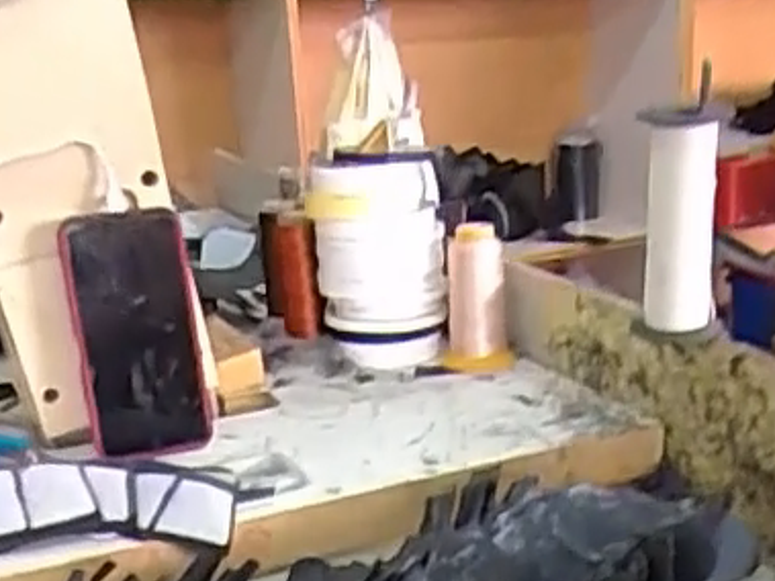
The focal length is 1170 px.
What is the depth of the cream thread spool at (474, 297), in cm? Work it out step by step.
Opposite edges: (477, 221), (477, 373)
Physical span ≈ 12.7 cm
Span in pixels = 373 - 221 = 152 px
Depth = focal length × physical span / span in pixels = 1170 × 12.7 / 152 = 97.8 cm
